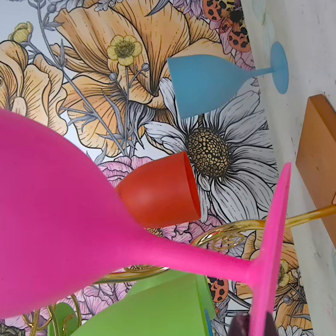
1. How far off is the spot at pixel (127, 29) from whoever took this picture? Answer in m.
0.648 m
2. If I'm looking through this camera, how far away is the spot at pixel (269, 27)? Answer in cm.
44.7 cm
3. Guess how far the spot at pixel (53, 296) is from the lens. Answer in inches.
4.7 in
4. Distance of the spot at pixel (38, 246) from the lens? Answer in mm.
110 mm
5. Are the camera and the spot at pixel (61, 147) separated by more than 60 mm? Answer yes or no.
yes
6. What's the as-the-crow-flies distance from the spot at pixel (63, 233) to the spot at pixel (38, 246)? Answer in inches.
0.3 in
